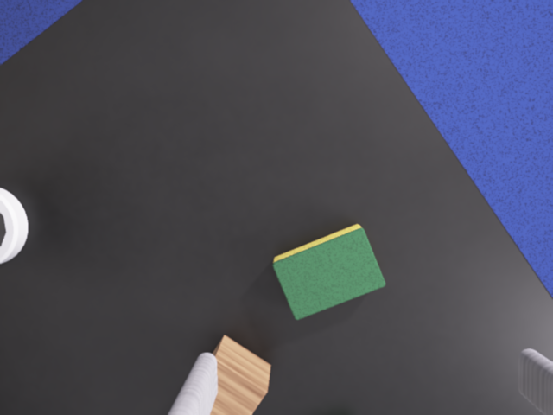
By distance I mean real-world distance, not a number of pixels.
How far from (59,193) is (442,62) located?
1043 millimetres

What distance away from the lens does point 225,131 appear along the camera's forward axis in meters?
0.48

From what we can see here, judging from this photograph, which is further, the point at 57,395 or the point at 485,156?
the point at 485,156

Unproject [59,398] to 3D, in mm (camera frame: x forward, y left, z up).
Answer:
(512, 252, -221)

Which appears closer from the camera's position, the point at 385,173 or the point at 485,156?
the point at 385,173

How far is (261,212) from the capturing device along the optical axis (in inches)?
19.03

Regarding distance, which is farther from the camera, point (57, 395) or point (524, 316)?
point (57, 395)

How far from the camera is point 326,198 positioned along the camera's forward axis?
479mm

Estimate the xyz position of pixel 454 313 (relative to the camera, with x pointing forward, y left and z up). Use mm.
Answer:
(484, -195, -116)

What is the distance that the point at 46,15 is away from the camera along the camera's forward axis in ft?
3.99

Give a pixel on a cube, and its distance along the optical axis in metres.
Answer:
[238,379], 0.436 metres

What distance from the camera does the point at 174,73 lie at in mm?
474

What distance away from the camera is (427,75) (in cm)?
118.7

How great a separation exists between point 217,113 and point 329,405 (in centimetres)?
34.8

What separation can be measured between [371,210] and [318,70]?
0.524 feet

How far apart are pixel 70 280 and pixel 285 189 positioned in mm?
264

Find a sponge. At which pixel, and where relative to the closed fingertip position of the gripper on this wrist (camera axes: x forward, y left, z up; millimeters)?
[328,271], offset (293, -21, -5)

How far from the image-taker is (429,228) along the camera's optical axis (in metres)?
0.48

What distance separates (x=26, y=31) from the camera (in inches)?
48.16
